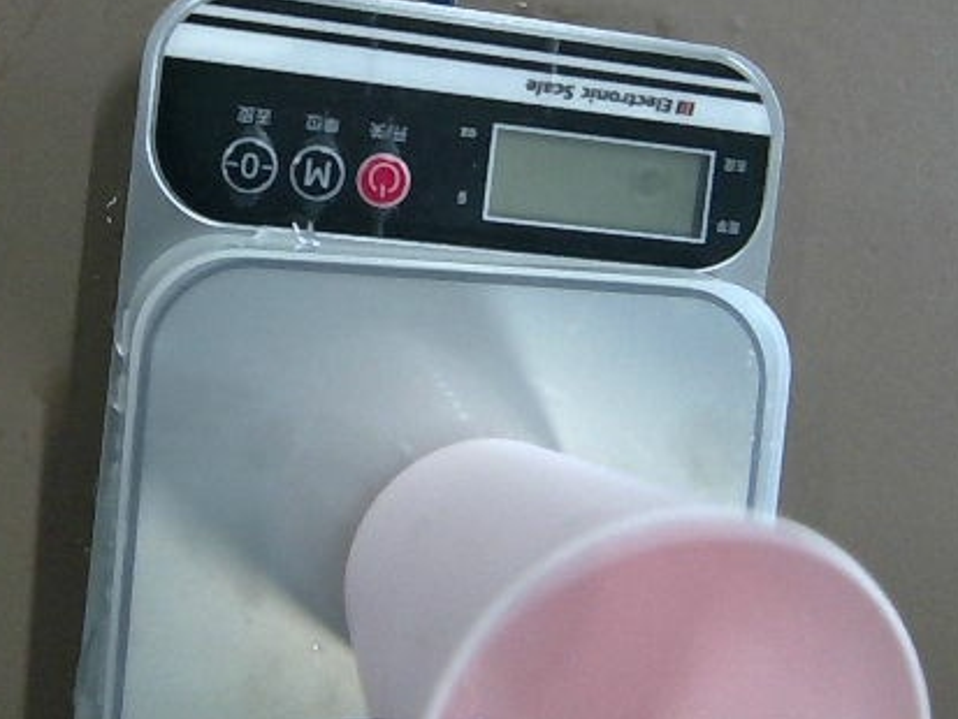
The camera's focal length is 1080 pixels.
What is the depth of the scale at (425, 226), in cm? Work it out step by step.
True size ≈ 14.7 cm
Opposite edges: (115, 365), (782, 434)
Size in pixels = sqrt((782 - 115)^2 + (434 - 365)^2) = 671 px
Depth = focal length * true size / size in pixels = 1080 * 14.7 / 671 = 23.7 cm
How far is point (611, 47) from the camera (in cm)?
24.3
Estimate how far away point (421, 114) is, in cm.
23.3
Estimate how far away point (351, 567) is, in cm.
21.7
